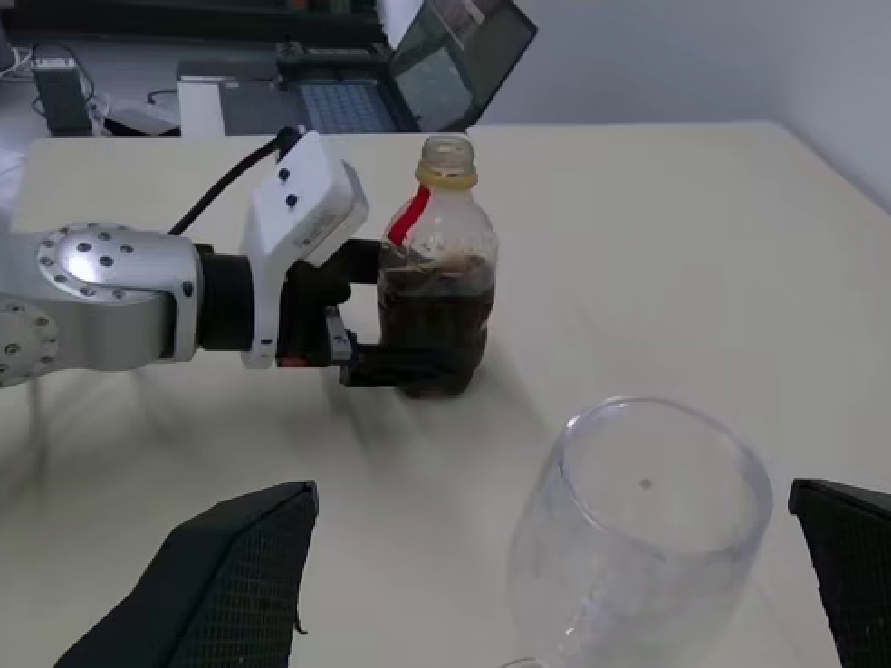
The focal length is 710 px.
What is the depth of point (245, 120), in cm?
93.1
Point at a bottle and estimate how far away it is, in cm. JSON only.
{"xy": [439, 248], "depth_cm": 37.0}
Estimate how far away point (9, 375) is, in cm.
31.1
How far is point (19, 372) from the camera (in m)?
0.313
